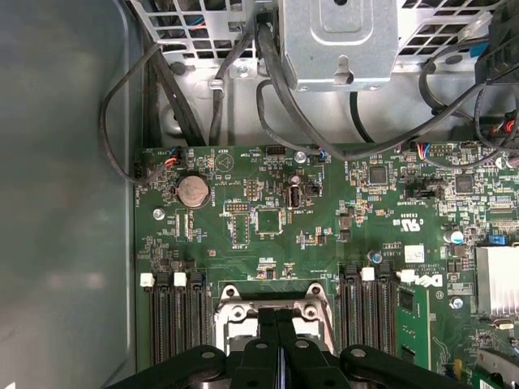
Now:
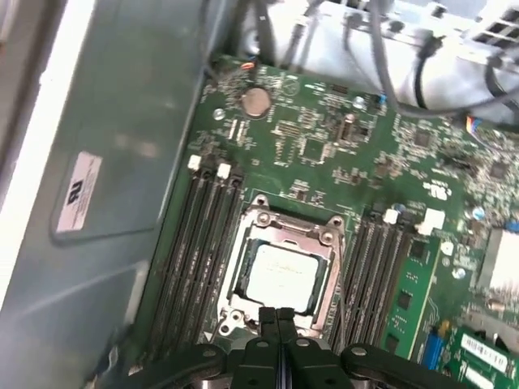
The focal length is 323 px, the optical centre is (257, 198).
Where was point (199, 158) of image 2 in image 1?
[149, 274]
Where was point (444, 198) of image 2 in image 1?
[418, 229]
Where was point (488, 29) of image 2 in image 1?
[410, 44]
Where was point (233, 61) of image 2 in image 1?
[158, 153]
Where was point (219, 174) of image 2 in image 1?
[176, 284]
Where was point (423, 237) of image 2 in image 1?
[407, 284]
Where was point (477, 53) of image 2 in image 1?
[406, 64]
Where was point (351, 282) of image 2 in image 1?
hidden
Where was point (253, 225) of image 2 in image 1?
[229, 322]
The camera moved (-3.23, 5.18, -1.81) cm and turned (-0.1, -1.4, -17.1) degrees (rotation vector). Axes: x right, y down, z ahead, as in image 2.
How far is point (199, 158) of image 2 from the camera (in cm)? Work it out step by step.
Same point in image 1: (149, 274)
Lens distortion: small
Without the rotation = (149, 274) rotated by (0.1, 1.4, 17.1) degrees = (140, 239)
Parallax in y = 239 - 158 = 81 px
Pixels from centre = 239 - 198 = 41 px
Depth = (focal length * move down - pixels from centre * move ahead) / parallax = (323 * 5.18 - 41 * (-1.81)) / 81 = (1673.14 - (-74.21)) / 81 = 1747.35 / 81 = 21.6 cm
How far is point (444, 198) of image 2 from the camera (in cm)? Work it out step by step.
Same point in image 1: (418, 229)
Lens distortion: small
Without the rotation = (418, 229) rotated by (0.1, 1.4, 17.1) degrees = (411, 276)
Parallax in y = 276 - 198 = 78 px
Pixels from centre = 276 - 198 = 78 px
Depth = (focal length * move down - pixels from centre * move ahead) / parallax = (323 * 5.18 - 78 * (-1.81)) / 78 = (1673.14 - (-141.18)) / 78 = 1814.32 / 78 = 23.3 cm
